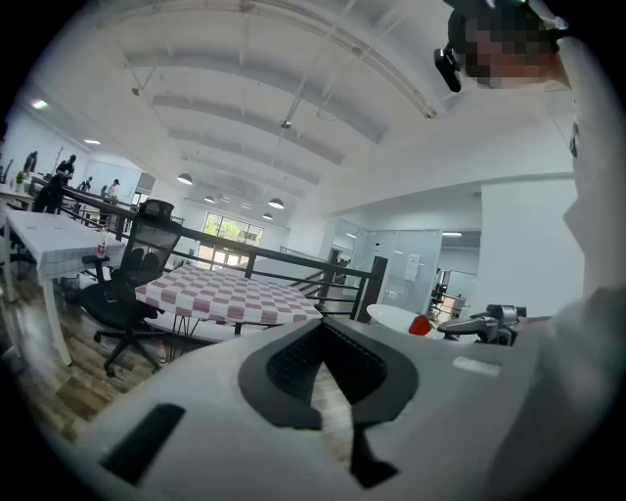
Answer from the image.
Checking: how far is the spot at column 245, row 237 from my camera right now, in feet?
Answer:
21.8 ft
quick q: the checked table at pixel column 225, row 294 under 6 ft from the cam?
Answer:
yes
Seen from the camera, which is farther off, the spot at column 228, row 165 or the spot at column 227, row 185?
Answer:
the spot at column 227, row 185
Which has the lower depth value, the spot at column 419, row 219 or the spot at column 388, row 126?
Answer:
the spot at column 388, row 126
Range to the spot at column 326, row 250, in feet?
Answer:
15.2 ft
the depth at the spot at column 359, row 177, in feet?
Answer:
9.9 ft
Determine the distance from the spot at column 326, row 250 to the checked table at pixel column 225, row 294. In feet, please.
Answer:
12.8 ft
How long would a straight line from the spot at column 359, row 177 to the spot at column 245, row 237 be, in feet?
Answer:
18.8 ft
